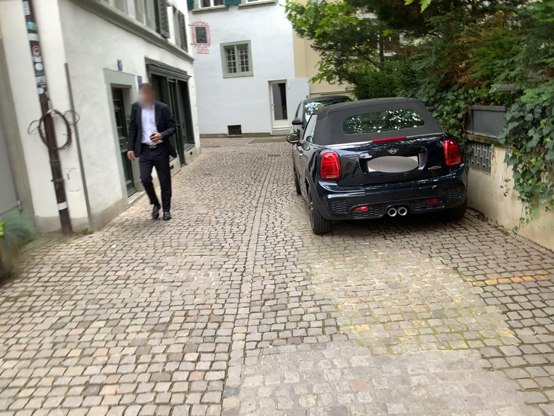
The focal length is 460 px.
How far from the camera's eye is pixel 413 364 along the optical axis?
2516 millimetres

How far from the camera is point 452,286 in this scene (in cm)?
341

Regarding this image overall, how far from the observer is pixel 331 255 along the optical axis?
14.2 feet

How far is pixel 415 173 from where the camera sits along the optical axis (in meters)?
4.72

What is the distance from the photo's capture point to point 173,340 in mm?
3045

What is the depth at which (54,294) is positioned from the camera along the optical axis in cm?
394

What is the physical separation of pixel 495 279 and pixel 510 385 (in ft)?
4.29

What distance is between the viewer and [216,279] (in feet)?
13.3

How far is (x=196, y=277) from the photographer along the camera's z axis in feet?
13.5

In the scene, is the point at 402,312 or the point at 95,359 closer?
the point at 95,359

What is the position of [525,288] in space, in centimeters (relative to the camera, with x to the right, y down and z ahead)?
(178, 56, 323)

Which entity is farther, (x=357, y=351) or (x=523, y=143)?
(x=523, y=143)

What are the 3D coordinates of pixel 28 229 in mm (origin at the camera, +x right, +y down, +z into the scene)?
(-2403, 211, 4523)

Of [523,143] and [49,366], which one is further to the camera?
[523,143]

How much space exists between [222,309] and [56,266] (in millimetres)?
2200

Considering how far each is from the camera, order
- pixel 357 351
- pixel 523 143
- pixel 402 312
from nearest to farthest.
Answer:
pixel 357 351
pixel 402 312
pixel 523 143

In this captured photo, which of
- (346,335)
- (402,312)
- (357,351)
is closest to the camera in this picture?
(357,351)

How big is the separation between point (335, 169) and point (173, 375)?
8.83 ft

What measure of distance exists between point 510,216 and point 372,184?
138 centimetres

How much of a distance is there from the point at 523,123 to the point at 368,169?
4.67 ft

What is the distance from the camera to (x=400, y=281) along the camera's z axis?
359 cm

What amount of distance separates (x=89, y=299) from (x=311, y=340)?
1994mm

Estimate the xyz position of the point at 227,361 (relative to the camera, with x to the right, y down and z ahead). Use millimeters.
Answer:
(-268, 914, 2738)
